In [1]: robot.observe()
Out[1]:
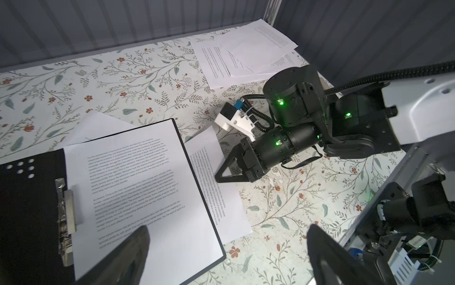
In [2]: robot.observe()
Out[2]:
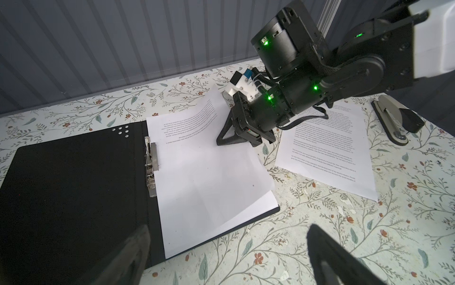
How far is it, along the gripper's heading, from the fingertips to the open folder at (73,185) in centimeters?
18.5cm
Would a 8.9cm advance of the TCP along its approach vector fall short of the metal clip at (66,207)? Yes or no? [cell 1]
Yes
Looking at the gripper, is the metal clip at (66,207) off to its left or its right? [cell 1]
Left
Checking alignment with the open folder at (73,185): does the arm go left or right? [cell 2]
Left
